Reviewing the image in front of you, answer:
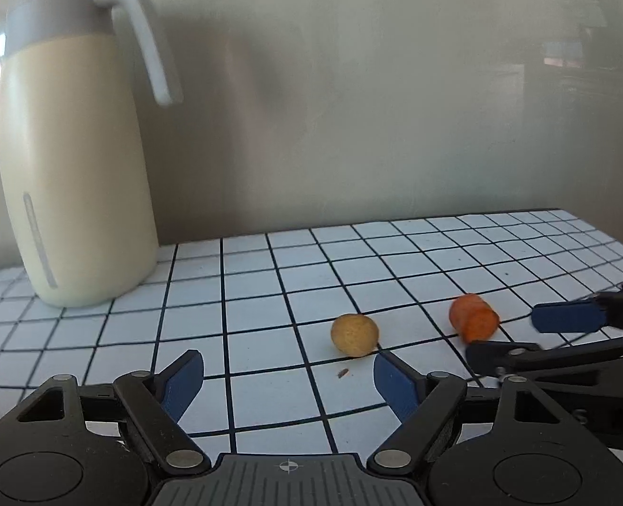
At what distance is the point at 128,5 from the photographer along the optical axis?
0.597ft

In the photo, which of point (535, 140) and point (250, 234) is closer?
point (250, 234)

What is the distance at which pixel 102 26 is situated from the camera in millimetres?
194

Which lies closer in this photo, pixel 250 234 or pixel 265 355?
pixel 265 355

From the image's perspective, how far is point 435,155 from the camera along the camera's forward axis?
1.359ft

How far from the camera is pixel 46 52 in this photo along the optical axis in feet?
0.551

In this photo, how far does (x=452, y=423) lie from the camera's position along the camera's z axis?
0.077 meters

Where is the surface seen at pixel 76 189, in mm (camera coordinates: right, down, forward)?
(-166, -48, 211)

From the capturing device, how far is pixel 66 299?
0.770 feet

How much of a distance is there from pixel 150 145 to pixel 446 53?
1.182 ft

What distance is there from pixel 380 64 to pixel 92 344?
1.273 ft

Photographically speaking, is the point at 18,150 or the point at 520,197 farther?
the point at 520,197

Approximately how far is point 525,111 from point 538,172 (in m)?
0.101

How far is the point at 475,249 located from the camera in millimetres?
334

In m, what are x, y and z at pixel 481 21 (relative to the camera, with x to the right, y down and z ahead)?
(0.226, -0.303, 0.350)

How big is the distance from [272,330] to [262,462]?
172mm

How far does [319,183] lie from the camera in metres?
0.397
